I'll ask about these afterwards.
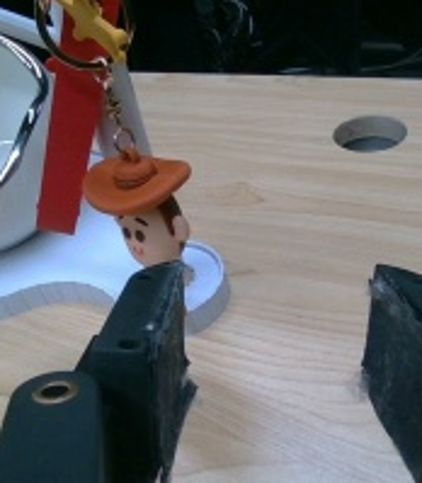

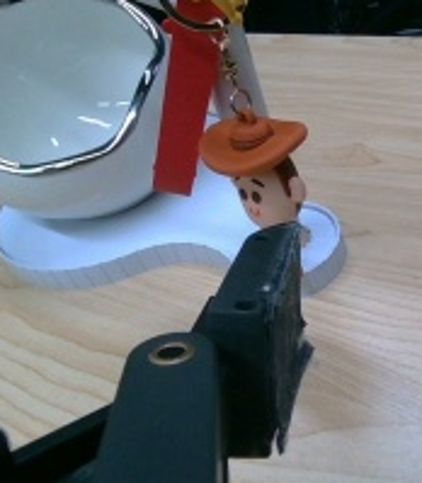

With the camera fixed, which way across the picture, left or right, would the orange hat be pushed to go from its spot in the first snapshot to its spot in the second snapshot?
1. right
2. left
1. right
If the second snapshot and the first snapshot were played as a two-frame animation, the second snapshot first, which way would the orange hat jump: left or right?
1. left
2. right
1. left
